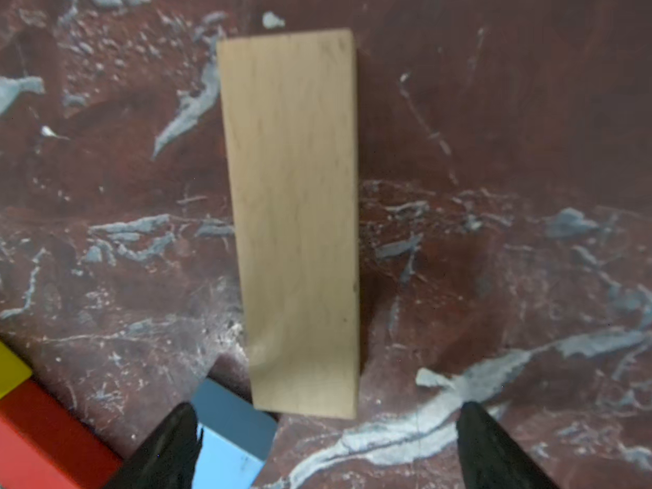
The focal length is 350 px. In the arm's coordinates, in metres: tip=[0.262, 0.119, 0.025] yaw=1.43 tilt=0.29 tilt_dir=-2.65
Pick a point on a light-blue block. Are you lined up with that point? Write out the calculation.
Light-blue block: pixel (237, 427)
Where the gripper would land: (328, 415)
Gap right in the image ≈ -0.029 m
Gap up in the image ≈ -0.013 m
Image right, in the arm's axes = (cos(yaw), sin(yaw)) = (cos(1.43), sin(1.43)) = (0.140, 0.990)
Image up, in the arm's axes = (-sin(yaw), cos(yaw)) = (-0.990, 0.140)
Move = gap right · image right + gap up · image up = -0.029 · (0.140, 0.990) + (-0.013) · (-0.990, 0.140) = (0.009, -0.031) m
Goal = tip + move = (0.262, 0.119) + (0.009, -0.031) = (0.271, 0.088) m
Distance to move = √(0.009² + (-0.031)²) = 0.032 m
Lined up (within 0.02 m)? 0.032 ≥ 0.02, so no
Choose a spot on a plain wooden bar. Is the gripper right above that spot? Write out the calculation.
Plain wooden bar: pixel (289, 76)
Where the gripper would land: (328, 415)
Gap right in the image ≈ -0.008 m
Gap up in the image ≈ 0.081 m
Image right, in the arm's axes = (cos(yaw), sin(yaw)) = (cos(1.43), sin(1.43)) = (0.140, 0.990)
Image up, in the arm's axes = (-sin(yaw), cos(yaw)) = (-0.990, 0.140)
Move = gap right · image right + gap up · image up = -0.008 · (0.140, 0.990) + 0.081 · (-0.990, 0.140) = (-0.081, 0.003) m
Goal = tip + move = (0.262, 0.119) + (-0.081, 0.003) = (0.181, 0.122) m
Distance to move = √((-0.081)² + 0.003²) = 0.081 m
Lined up (within 0.02 m)? 0.081 ≥ 0.02, so no
